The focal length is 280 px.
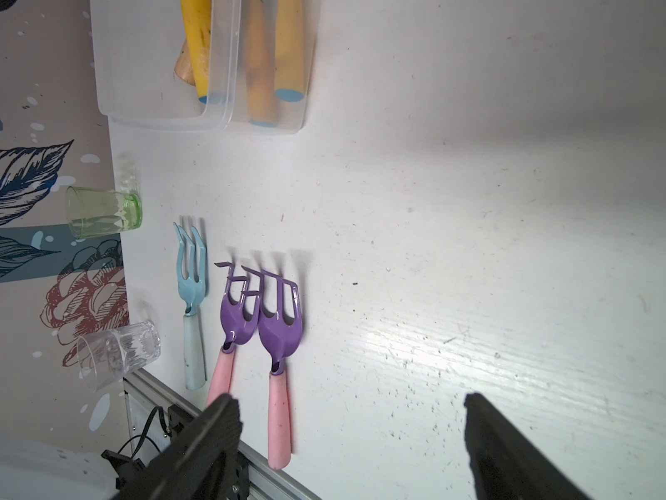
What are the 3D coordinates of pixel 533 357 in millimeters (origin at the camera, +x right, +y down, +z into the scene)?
(131, 65, 177)

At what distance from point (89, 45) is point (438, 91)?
0.661 meters

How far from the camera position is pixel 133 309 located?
1.799 ft

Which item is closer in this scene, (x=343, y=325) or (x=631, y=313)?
(x=631, y=313)

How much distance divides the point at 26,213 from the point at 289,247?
0.513 meters

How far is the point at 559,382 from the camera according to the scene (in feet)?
0.560

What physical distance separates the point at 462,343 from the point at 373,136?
0.163 m

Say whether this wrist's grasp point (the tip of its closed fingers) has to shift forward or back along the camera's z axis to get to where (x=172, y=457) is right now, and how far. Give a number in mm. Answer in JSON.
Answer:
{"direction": "back", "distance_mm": 25}

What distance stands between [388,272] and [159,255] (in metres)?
0.397

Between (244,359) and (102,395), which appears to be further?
(102,395)

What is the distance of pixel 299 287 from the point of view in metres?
0.290

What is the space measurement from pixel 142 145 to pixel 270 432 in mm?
430

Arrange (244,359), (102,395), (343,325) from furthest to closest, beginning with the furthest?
(102,395) > (244,359) > (343,325)

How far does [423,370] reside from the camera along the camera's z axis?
8.75 inches

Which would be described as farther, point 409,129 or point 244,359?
point 244,359

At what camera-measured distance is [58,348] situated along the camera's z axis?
53.9 cm

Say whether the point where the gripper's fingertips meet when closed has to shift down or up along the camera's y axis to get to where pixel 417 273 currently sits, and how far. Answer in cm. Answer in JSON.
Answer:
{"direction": "up", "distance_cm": 3.3}

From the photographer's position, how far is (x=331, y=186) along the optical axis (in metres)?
0.253

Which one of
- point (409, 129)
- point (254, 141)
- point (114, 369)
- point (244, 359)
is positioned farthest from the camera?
point (114, 369)

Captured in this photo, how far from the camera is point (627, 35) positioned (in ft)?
0.449

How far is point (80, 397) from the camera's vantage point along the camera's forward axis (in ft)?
1.873

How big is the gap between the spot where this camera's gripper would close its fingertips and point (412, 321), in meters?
0.140

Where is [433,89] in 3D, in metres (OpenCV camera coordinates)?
(0.071, -0.105, 0.194)

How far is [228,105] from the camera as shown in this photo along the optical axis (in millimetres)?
184

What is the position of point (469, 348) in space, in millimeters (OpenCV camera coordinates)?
(100, 66, 199)

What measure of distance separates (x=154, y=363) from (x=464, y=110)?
1.966ft

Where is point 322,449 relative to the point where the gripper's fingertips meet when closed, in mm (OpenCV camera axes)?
(-15, 146, 203)
